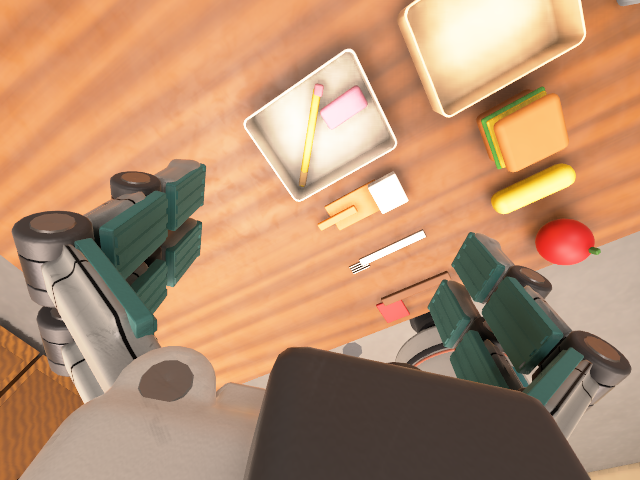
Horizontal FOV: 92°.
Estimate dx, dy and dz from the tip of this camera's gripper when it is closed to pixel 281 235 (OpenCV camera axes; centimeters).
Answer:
(-7.0, -0.9, 38.2)

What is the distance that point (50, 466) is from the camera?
0.04 m

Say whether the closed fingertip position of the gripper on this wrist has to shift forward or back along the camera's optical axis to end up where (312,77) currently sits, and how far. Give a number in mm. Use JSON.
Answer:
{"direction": "forward", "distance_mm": 257}

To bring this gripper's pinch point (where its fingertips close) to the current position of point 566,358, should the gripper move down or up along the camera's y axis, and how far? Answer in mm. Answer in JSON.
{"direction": "down", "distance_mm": 29}

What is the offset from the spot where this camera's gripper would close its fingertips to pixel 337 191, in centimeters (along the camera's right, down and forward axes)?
(2.3, -7.7, 33.8)

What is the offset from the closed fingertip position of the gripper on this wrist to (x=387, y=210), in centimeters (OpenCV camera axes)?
(9.9, -4.6, 32.6)

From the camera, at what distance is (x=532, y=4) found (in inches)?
14.21

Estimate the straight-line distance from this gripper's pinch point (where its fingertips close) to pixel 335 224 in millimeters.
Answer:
363

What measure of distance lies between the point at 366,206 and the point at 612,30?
1.182ft

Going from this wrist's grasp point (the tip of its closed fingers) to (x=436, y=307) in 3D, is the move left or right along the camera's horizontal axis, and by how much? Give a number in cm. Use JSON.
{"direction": "right", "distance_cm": 5.4}

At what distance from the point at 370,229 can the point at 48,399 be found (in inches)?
88.62

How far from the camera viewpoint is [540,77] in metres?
0.40

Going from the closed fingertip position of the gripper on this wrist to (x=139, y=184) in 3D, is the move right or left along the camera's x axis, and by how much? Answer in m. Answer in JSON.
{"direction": "left", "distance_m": 0.063}

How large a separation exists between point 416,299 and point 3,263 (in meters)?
2.04

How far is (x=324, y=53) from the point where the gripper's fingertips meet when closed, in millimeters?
343

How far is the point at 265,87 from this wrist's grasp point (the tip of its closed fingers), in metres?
0.35

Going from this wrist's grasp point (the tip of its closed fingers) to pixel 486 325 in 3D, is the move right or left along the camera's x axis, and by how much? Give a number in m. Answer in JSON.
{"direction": "right", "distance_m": 0.065}

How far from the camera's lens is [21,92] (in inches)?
17.11

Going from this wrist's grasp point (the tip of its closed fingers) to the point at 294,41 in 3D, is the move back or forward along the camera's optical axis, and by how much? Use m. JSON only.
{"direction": "forward", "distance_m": 0.242}

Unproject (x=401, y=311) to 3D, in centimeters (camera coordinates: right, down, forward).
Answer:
(15.6, 13.7, 59.8)
